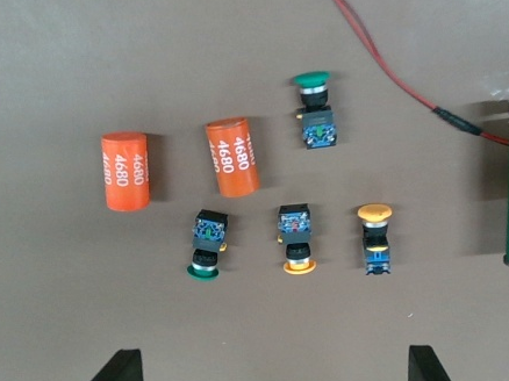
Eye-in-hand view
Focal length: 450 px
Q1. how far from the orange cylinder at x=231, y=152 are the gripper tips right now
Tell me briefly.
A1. 0.333 metres in a straight line.

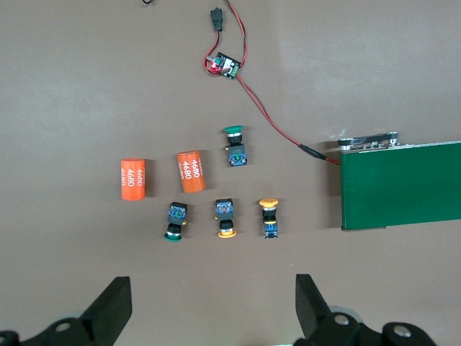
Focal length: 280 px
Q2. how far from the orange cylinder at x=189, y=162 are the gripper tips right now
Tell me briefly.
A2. 0.400 metres in a straight line.

